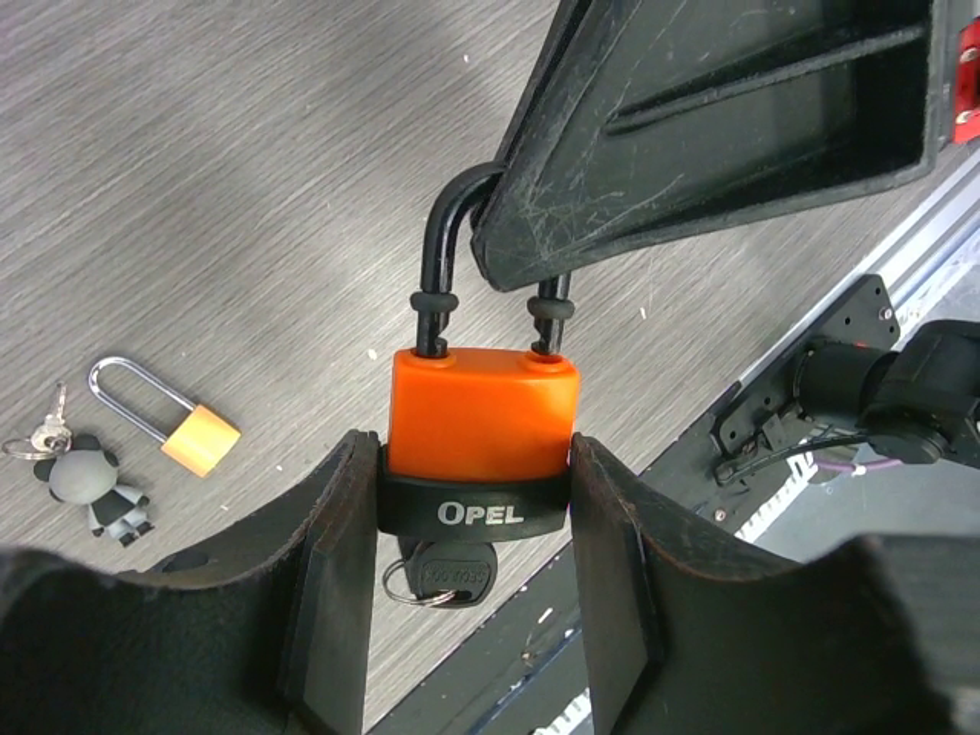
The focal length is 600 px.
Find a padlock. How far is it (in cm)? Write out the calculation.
Position in the image: (205, 437)
Edge pixels: (94, 365), (222, 456)
Apparent size = sqrt((222 - 94)^2 + (456 - 365)^2) = 157 px
Actual size: about 7.4 cm
Depth = focal length * actual size / apparent size = 600 * 7.4 / 157 = 28.3 cm
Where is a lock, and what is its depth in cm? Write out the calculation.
Position in the image: (481, 421)
Edge pixels: (413, 348), (572, 363)
Apparent size = sqrt((572 - 413)^2 + (363 - 348)^2) = 160 px
Actual size: about 3.6 cm
Depth = focal length * actual size / apparent size = 600 * 3.6 / 160 = 13.5 cm
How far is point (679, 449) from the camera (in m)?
0.443
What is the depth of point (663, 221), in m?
0.115
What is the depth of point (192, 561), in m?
0.072
